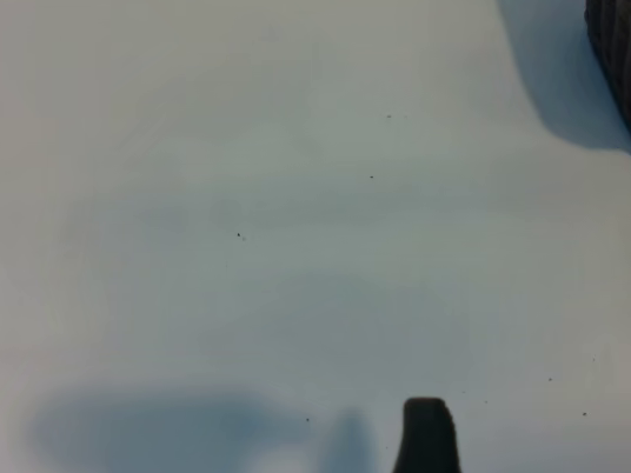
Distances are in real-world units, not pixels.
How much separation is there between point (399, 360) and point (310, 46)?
227 millimetres

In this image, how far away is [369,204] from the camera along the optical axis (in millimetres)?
352

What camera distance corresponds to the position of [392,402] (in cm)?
29.6

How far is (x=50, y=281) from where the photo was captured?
336 mm

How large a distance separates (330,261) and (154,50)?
0.660ft

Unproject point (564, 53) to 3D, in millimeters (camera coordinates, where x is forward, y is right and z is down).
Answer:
(406, 168, -124)

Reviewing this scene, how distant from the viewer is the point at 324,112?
0.39m

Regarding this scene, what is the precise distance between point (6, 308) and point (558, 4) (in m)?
0.41

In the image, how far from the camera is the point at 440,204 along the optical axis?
0.35m

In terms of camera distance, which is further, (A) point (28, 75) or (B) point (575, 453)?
(A) point (28, 75)

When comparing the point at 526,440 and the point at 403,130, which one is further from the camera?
the point at 403,130

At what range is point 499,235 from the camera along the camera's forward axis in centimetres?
33.9

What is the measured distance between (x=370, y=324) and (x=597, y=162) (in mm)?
173

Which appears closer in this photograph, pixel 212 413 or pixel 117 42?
pixel 212 413

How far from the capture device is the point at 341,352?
0.31 meters

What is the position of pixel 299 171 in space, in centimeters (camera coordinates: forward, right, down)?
(36.6, -0.9, -3.9)

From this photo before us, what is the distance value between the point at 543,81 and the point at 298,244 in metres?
0.20

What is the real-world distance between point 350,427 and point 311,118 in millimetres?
192

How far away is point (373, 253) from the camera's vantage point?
1.105 feet

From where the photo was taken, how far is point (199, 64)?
0.41m

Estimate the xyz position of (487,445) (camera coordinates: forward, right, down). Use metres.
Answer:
(0.285, 0.081, 0.098)
